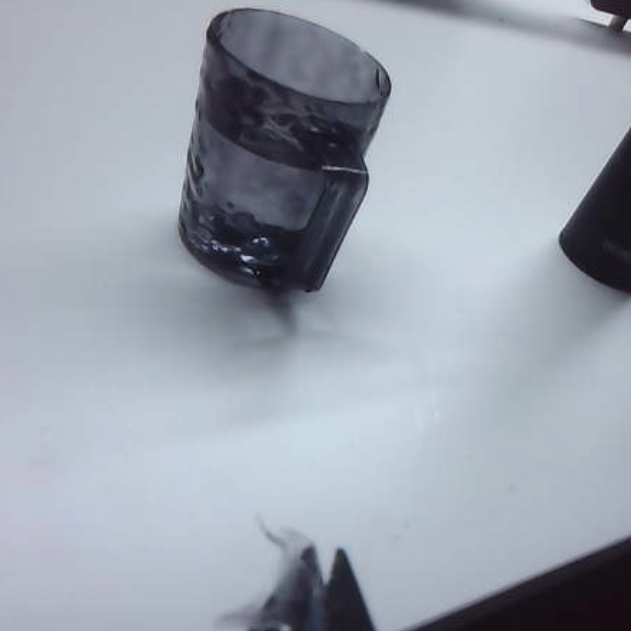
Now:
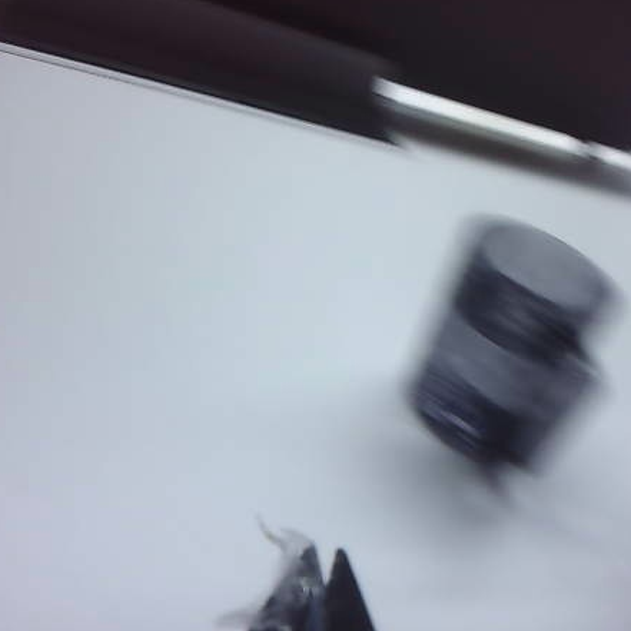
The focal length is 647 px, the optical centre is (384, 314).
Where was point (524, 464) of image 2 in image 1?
[324, 287]
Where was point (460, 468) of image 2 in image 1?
[250, 299]
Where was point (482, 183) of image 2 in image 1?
[287, 5]
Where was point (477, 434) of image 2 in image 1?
[263, 261]
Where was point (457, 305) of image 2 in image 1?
[213, 117]
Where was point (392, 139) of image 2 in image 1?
out of view
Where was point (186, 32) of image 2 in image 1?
out of view
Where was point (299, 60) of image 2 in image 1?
out of view
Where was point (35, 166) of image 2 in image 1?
out of view
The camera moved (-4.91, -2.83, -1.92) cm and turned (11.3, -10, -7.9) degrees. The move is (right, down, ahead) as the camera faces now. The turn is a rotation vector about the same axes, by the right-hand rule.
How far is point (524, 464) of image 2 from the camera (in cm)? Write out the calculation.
Same point in image 1: (324, 287)
Lens distortion: small
Without the rotation = (324, 287) rotated by (-11.3, 10, 7.9) degrees = (433, 415)
Parallax in x = 433 − 524 = -91 px
Pixels from centre = 433 − 384 = 49 px
Depth = (focal length × move right − pixels from centre × move ahead) ÷ parallax = (647 × (-4.91) − 49 × (-1.92)) ÷ (-91) = (-3176.77 − (-94.08)) ÷ (-91) = -3082.69 ÷ (-91) = 33.9 cm
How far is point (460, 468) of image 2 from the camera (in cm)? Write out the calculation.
Same point in image 1: (250, 299)
Lens distortion: small
Without the rotation = (250, 299) rotated by (-11.3, 10, 7.9) degrees = (358, 416)
Parallax in x = 358 − 460 = -102 px
Pixels from centre = 358 − 384 = -26 px
Depth = (focal length × move right − pixels from centre × move ahead) ÷ parallax = (647 × (-4.91) − (-26) × (-1.92)) ÷ (-102) = (-3176.77 − 49.92) ÷ (-102) = -3226.69 ÷ (-102) = 31.6 cm
